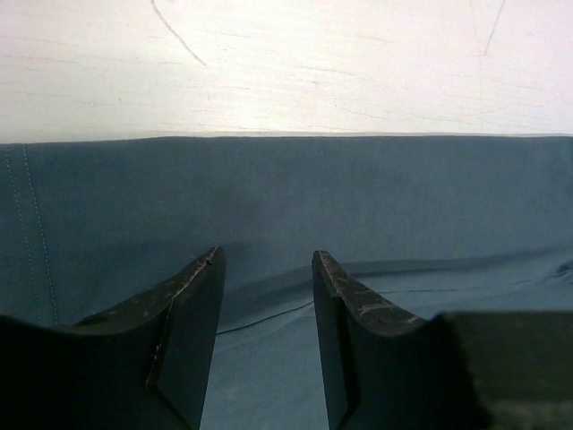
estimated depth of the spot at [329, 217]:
209 millimeters
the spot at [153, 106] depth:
173 millimeters
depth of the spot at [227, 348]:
196 millimeters
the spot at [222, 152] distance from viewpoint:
182 millimeters
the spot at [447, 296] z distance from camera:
247 millimeters
